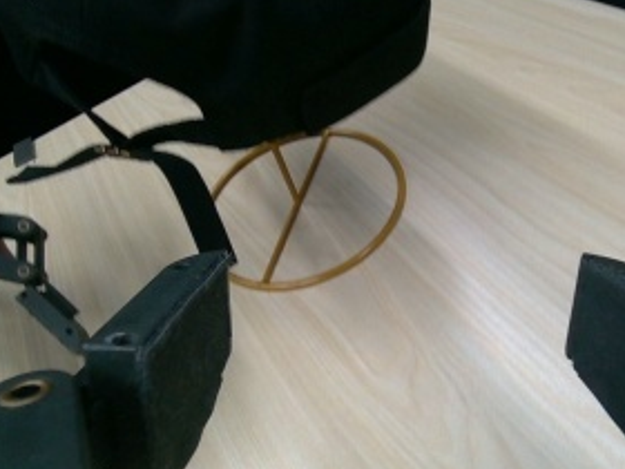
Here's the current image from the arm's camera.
Question: Please identify which of the surface at (498, 45) and the surface at (601, 367) is nearest the camera.
Answer: From the camera's viewpoint, the closer of the surface at (498, 45) and the surface at (601, 367) is the surface at (601, 367).

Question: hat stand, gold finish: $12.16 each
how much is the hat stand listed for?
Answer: $12.16 each

Question: From the camera's point of view, which is nearer: the surface at (614, 465) or the surface at (541, 148)?
Answer: The nearer to the camera, of the surface at (614, 465) and the surface at (541, 148), is the surface at (614, 465).

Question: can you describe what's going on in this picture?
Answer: a black fabric item with a loose strap hangs over a gold-coloured ring with crossing bars, all on a pale wood-grain surface. dark gripper fingers poke in from the left and right edges.

Question: Estimate how far from the lens the point @ (215, 43) is.
Answer: The point @ (215, 43) lies at roughly 18.9 cm from the camera.

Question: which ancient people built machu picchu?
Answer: the inca built machu picchu in the 15th century.

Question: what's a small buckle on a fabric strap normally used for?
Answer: it's used to fasten the strap or adjust its length.

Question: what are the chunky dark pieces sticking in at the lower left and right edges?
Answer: the gripper's fingers

